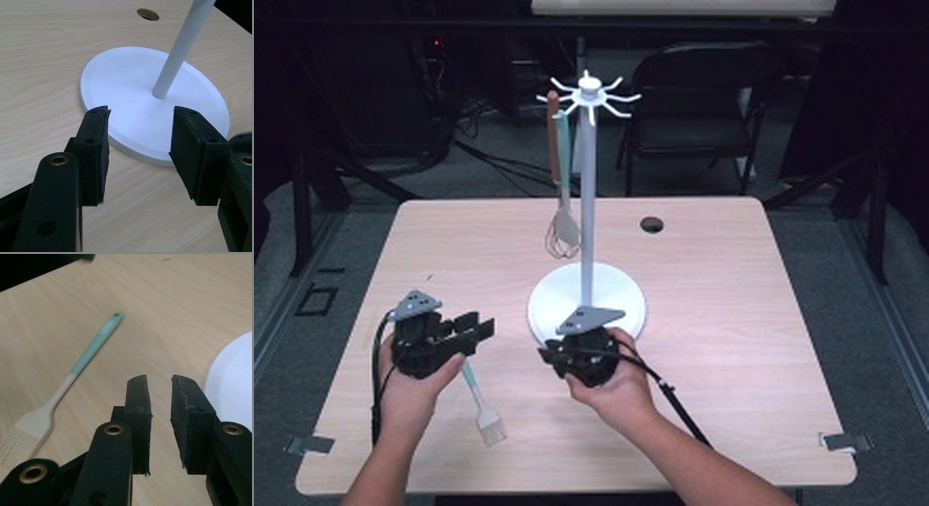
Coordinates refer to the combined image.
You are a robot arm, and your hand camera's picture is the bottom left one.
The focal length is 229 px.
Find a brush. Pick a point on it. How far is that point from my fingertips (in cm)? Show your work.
Where the fingertips would meet: at (158, 393), depth ≈ 11.2 cm
Brush: at (38, 423), depth ≈ 19.8 cm
Ahead = object depth − fingertip depth = 19.8 − 11.2 = 8.6 cm
Right of the fingertips ≈ -9.8 cm
Down from the fingertips ≈ 3.2 cm
Total distance = √(ahead² + right² + down²) = √(8.6² + (-9.8)² + 3.2²) = 13.4 cm
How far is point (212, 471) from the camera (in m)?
0.073
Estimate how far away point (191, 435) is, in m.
0.076
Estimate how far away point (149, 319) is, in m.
0.280
